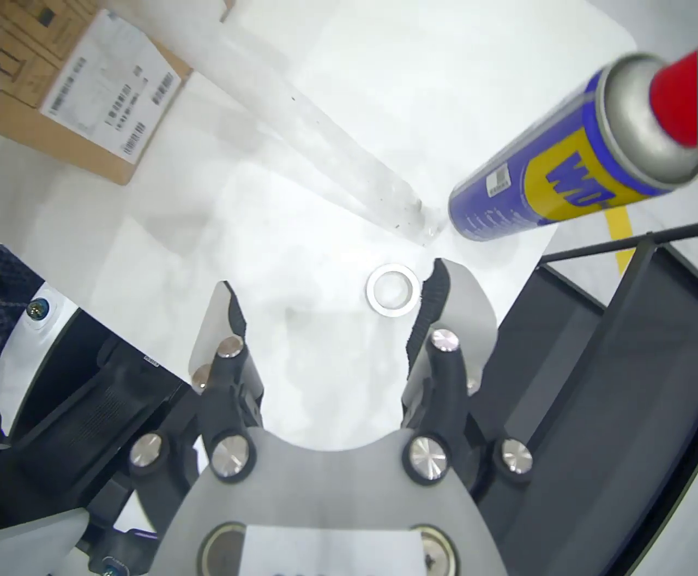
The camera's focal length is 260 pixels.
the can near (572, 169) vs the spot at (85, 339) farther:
The spot at (85, 339)
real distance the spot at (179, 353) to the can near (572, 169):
33.5 cm
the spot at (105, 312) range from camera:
26.6 cm
